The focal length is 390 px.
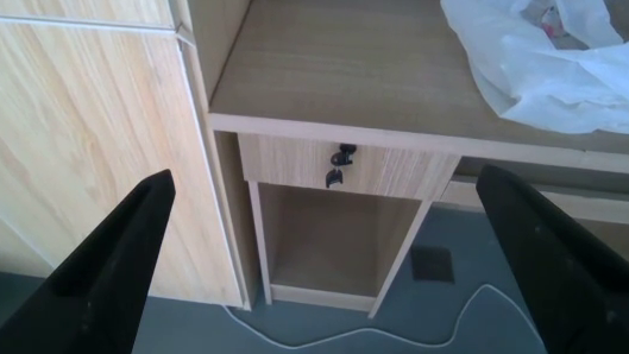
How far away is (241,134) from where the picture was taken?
1.609 ft

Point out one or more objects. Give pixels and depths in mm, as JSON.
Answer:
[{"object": "bag", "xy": [551, 48], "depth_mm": 410}]

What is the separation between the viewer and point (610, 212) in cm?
56.5

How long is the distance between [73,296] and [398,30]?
0.583 metres

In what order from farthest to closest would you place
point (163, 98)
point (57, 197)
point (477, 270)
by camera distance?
point (477, 270) > point (57, 197) > point (163, 98)

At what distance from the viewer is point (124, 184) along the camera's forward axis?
1.807ft

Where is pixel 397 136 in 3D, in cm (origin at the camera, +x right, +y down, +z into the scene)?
(9.4, -4.6, 45.7)

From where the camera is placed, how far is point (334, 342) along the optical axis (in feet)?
3.072

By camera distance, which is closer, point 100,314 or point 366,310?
point 100,314

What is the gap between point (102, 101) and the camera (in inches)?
17.21

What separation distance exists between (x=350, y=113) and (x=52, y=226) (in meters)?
0.560

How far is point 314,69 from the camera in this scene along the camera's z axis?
51.6cm

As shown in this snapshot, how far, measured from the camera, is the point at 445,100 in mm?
494

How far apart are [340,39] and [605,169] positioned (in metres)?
0.358

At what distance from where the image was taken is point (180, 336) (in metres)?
0.912

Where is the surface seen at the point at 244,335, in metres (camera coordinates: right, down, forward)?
(-0.167, 0.382, 0.927)

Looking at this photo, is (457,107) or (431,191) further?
(431,191)

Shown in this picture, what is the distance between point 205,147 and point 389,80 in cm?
24.6
